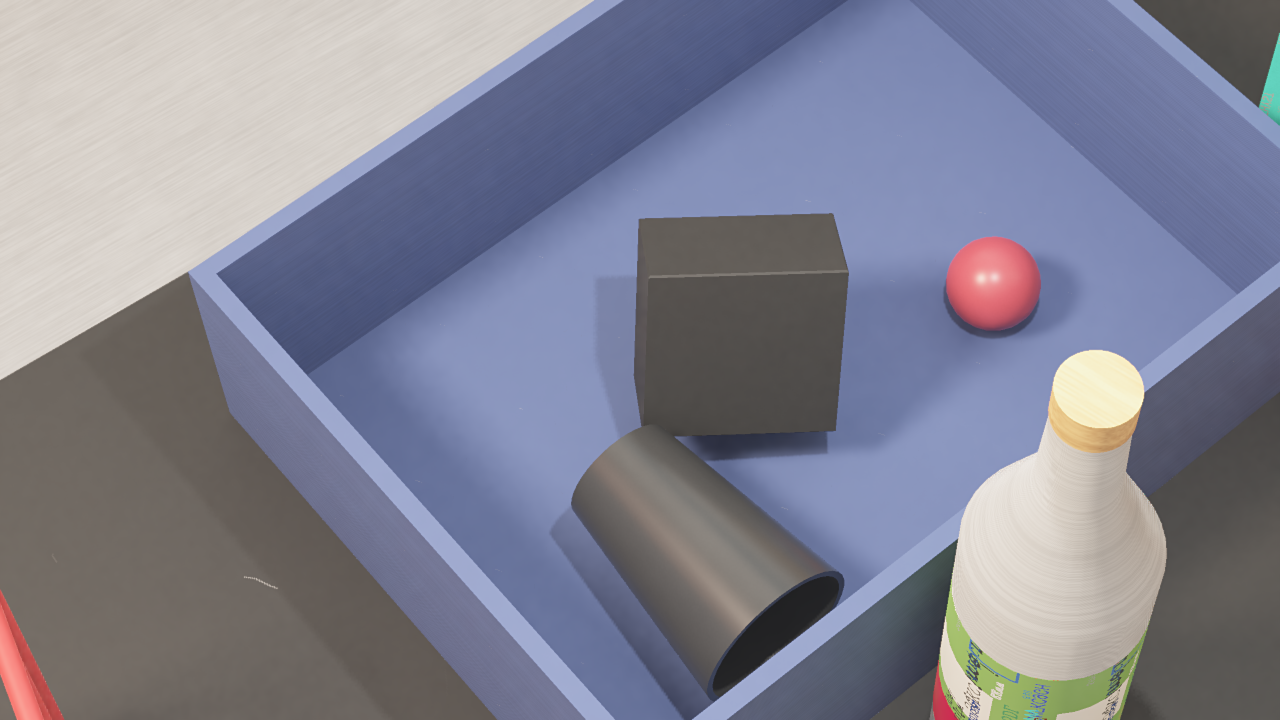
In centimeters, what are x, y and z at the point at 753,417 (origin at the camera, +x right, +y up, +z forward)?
(4.9, -2.5, 124.1)

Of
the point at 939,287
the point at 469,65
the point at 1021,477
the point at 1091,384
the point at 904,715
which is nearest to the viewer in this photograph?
the point at 1091,384

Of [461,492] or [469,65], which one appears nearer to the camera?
[461,492]

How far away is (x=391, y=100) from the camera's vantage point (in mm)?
2272

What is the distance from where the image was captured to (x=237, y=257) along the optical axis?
3.936 feet

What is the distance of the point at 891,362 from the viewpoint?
130.2cm

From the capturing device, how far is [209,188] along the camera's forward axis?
2233 mm

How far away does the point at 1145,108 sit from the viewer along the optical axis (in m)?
1.285

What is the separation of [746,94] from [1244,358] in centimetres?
29.2

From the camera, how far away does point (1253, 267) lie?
4.233 feet

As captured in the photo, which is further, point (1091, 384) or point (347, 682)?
point (347, 682)

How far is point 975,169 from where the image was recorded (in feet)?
4.444

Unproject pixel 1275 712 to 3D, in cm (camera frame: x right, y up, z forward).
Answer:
(27.0, -15.0, 121.3)

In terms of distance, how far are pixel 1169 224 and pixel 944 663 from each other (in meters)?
0.303

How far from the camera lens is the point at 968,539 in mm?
1043

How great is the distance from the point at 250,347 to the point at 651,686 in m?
0.224

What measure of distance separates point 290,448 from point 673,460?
0.169 m
